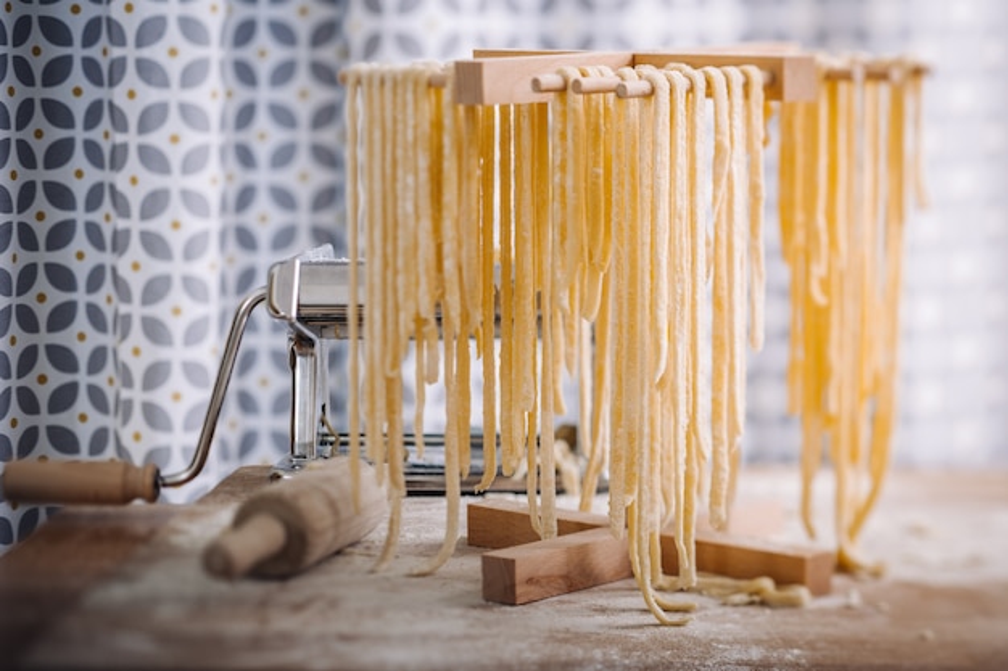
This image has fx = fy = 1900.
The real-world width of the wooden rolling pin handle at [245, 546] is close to 0.8 in.
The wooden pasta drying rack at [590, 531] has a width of 14.6 in.
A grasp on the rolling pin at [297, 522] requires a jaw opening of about 1.8 in.
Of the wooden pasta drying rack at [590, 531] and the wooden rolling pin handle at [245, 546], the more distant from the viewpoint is the wooden pasta drying rack.
